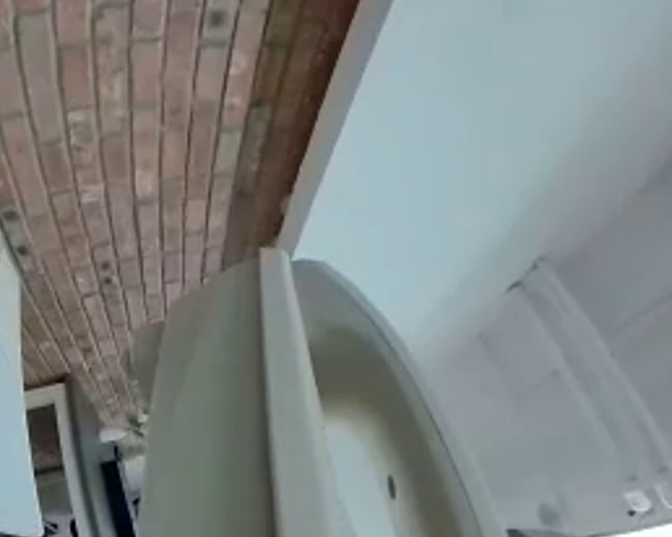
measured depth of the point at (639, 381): 176 centimeters
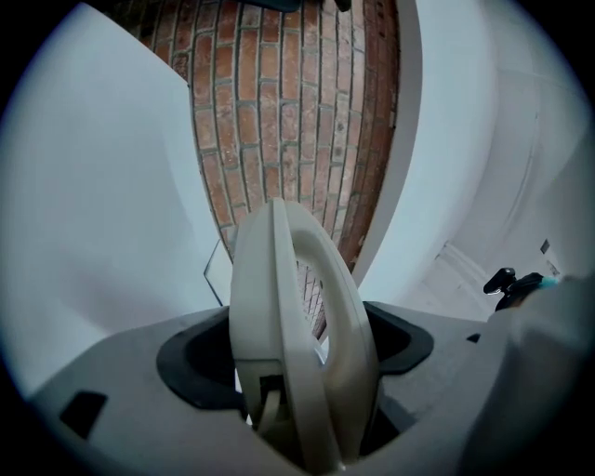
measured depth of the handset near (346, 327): 8 centimeters
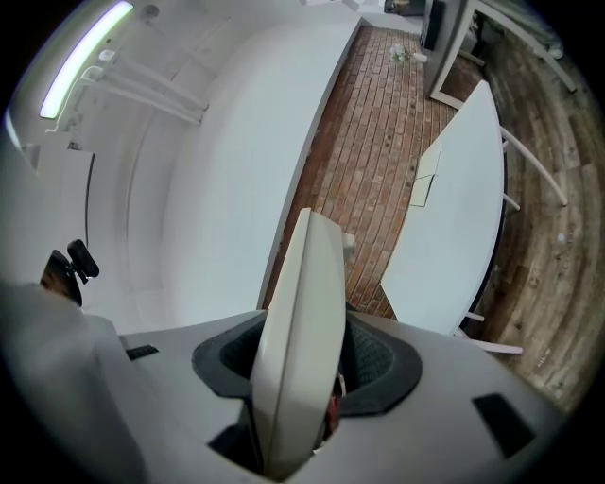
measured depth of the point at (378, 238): 78 centimeters
